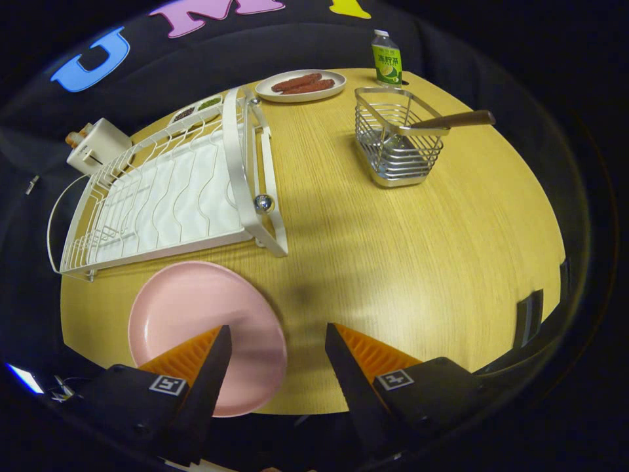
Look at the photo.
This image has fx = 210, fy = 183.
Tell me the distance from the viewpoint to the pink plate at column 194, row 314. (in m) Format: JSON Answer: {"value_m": 0.192}
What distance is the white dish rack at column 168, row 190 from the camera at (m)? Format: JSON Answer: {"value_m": 0.274}
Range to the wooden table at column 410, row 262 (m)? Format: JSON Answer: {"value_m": 0.205}
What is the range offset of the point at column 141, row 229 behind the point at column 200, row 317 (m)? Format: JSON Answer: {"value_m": 0.061}
